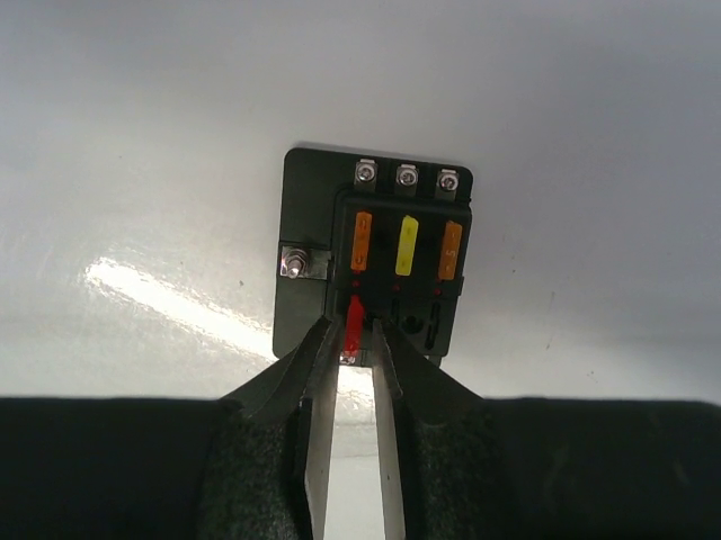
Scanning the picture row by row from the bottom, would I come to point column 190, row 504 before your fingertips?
yes
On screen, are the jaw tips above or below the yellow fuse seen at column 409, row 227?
below
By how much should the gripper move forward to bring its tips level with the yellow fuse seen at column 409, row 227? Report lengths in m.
0.027 m
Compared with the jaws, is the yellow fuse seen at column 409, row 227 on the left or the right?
right
